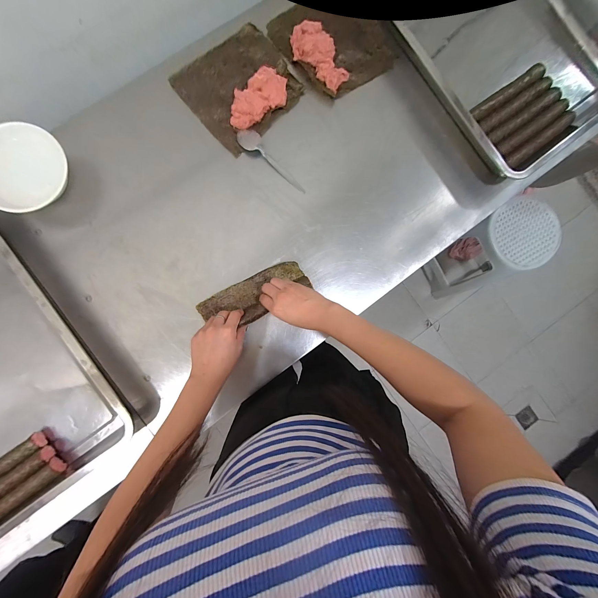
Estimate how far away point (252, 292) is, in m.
0.447
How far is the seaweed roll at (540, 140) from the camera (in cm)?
51.1
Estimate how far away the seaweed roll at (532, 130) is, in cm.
50.9
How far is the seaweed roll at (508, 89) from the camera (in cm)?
50.6
